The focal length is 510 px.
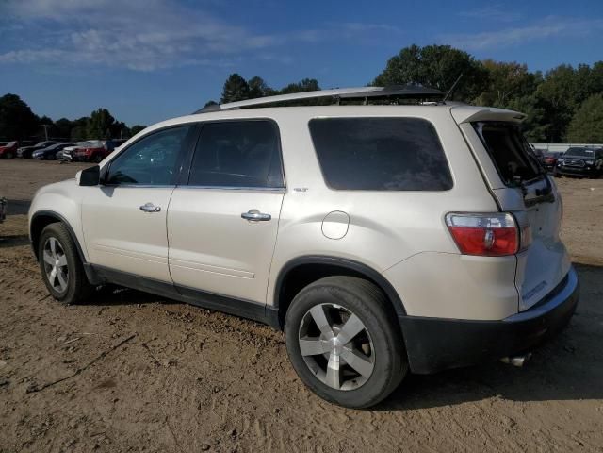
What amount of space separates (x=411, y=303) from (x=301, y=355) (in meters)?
0.83

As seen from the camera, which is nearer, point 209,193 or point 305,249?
point 305,249

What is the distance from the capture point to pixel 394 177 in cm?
288

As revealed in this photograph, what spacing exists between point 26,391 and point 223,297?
1.36 metres

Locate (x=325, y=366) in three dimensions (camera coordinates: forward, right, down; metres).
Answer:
(3.18, 0.15, 0.87)

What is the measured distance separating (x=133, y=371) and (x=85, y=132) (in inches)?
2540

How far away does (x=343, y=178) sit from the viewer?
119 inches

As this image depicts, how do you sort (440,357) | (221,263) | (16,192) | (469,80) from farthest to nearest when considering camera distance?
(469,80), (16,192), (221,263), (440,357)

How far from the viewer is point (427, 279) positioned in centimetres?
266

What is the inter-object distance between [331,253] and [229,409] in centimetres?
112

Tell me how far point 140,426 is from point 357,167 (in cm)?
193

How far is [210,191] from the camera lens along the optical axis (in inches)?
142

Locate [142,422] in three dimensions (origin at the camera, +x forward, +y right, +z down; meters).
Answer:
(2.91, -0.91, 1.12)

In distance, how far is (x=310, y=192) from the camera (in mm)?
3096

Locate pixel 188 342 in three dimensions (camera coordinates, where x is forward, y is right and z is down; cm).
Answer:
(399, -88, 90)

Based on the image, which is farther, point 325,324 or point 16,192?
point 16,192

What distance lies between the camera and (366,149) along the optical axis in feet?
9.95

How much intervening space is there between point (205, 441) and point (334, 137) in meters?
1.90

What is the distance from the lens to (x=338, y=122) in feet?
10.4

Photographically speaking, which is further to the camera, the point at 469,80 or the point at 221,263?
the point at 469,80

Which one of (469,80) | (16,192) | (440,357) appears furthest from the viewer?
(469,80)

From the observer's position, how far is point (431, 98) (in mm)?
3506

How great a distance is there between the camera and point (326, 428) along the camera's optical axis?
2859mm
